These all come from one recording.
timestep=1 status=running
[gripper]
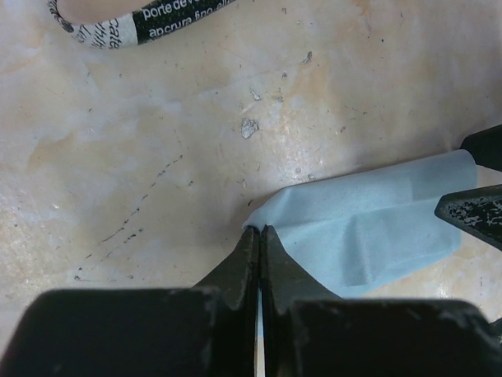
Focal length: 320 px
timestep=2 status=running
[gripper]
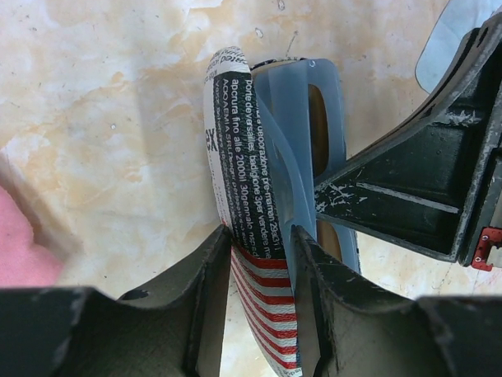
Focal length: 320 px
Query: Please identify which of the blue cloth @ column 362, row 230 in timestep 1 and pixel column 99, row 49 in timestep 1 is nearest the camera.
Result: Going with pixel column 99, row 49 in timestep 1.
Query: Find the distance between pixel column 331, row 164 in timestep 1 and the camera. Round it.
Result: Roughly 6 inches from the viewpoint.
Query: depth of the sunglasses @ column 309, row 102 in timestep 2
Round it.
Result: The depth is 7 inches.
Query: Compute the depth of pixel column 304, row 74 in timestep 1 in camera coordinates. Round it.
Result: It's 6 inches away.
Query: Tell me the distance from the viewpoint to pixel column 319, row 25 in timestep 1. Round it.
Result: It's about 6 inches away.
